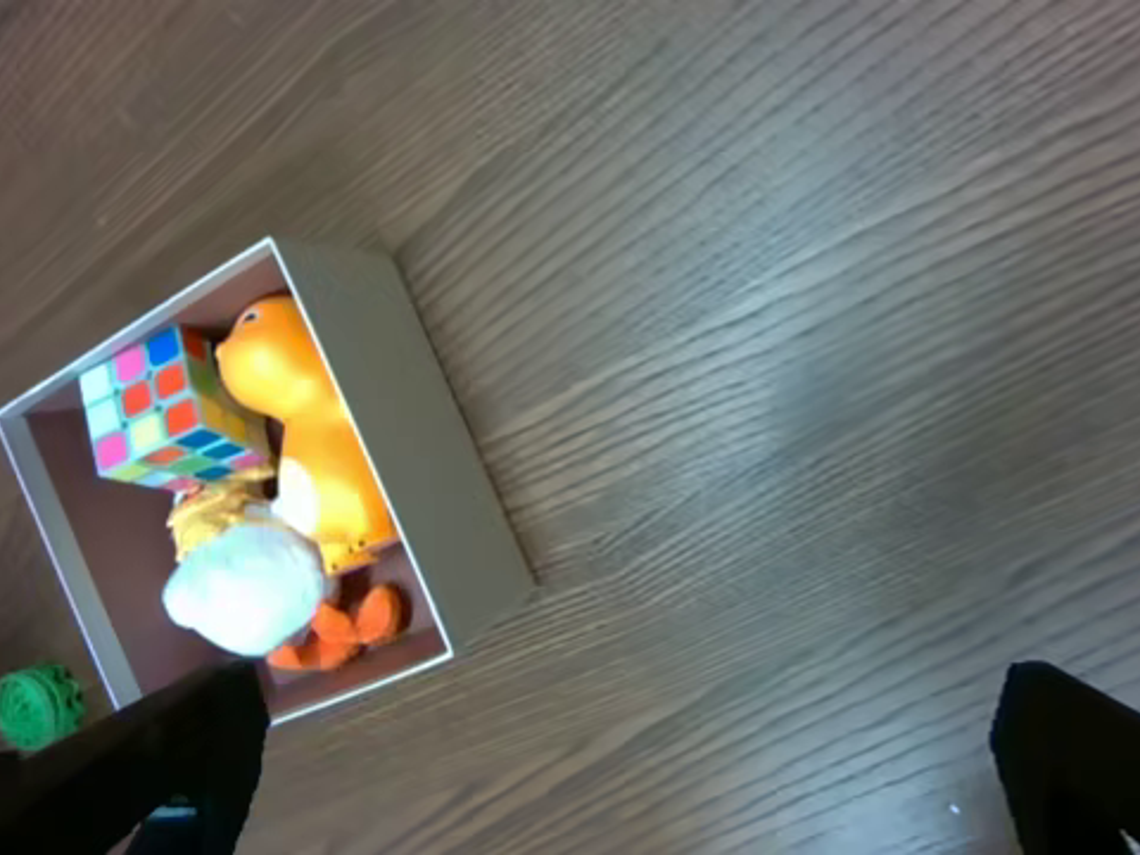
> Would rotating the camera to the right push the orange toy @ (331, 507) further from the centre of view?
Yes
> Would a small pan to the left move the colour cube @ (179, 438) closer to the edge of the picture?
No
